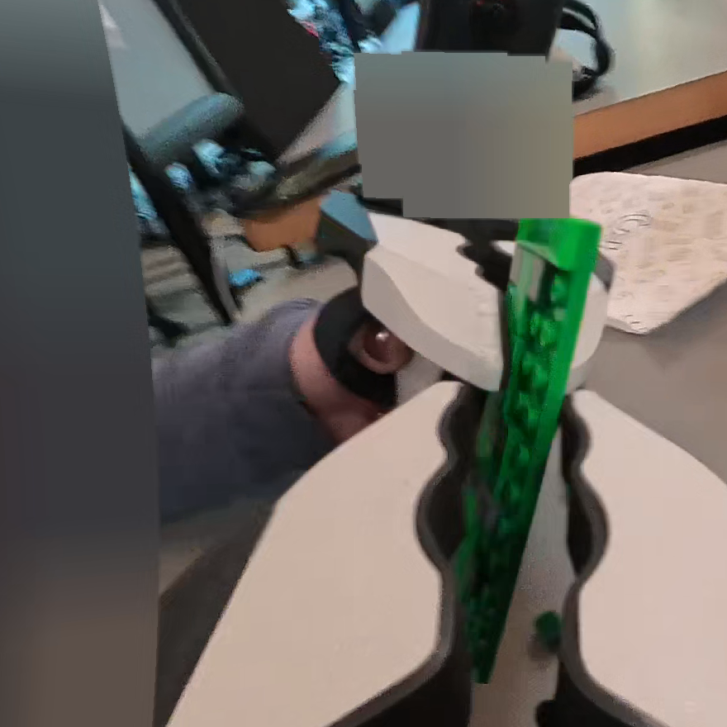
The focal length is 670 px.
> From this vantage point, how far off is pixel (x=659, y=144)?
Roughly 55.1 centimeters from the viewpoint.
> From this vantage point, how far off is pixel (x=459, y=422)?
Roughly 11.8 centimeters from the viewpoint.
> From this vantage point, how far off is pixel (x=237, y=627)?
Roughly 7.8 centimeters from the viewpoint.
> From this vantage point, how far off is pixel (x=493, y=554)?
Roughly 13.3 centimeters from the viewpoint.
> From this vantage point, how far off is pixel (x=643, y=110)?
Roughly 51.4 centimeters from the viewpoint.
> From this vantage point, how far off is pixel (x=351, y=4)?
Roughly 139.6 centimeters from the viewpoint.
